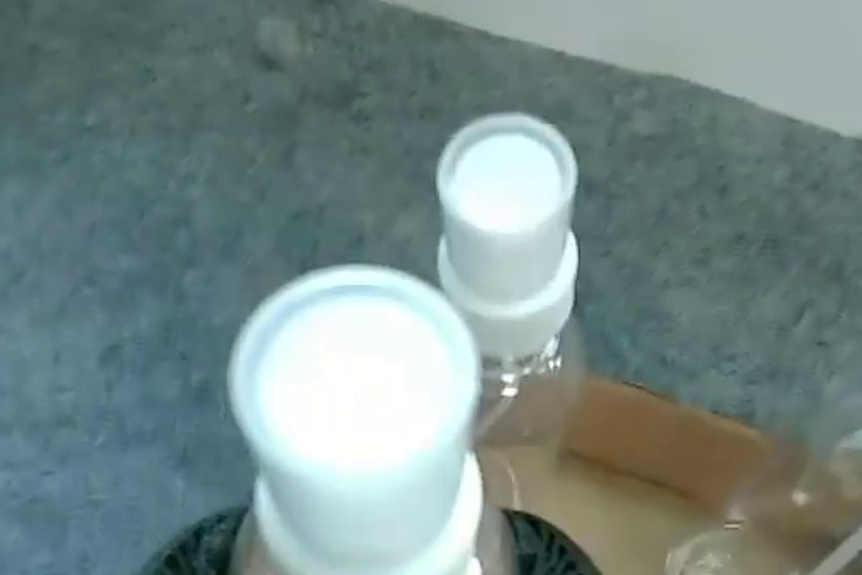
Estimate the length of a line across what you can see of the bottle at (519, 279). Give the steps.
Physical size ~ 2.1 cm
Edge pixels: (440, 283), (576, 277)
Apparent size = sqrt((576 - 440)**2 + (283 - 277)**2) = 136 px
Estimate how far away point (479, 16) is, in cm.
32.8
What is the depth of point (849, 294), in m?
0.267
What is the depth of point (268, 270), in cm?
26.9
